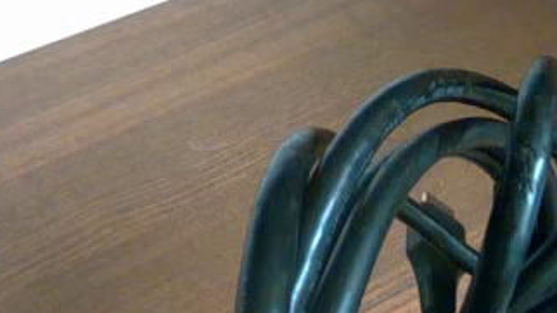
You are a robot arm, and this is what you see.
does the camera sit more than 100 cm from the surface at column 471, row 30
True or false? false
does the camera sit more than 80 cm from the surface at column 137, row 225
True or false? false
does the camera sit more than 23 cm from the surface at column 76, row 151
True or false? true
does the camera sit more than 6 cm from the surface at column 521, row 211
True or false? true
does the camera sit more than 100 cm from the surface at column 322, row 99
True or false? false
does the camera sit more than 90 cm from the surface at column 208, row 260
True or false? false
